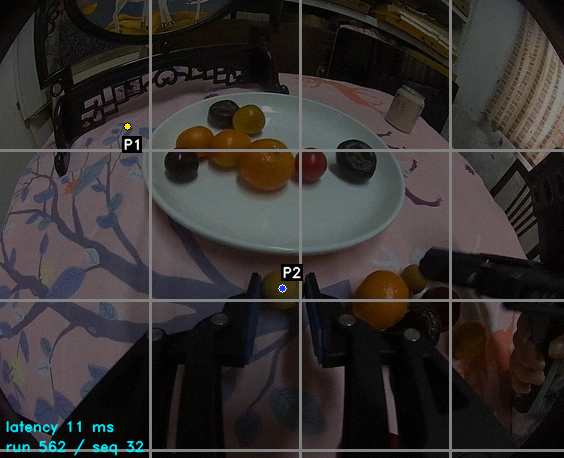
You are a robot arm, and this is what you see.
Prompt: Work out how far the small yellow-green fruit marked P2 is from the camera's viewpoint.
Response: 11.2 cm

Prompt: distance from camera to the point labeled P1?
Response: 22.2 cm

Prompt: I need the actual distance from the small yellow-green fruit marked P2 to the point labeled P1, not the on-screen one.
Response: 29.3 cm

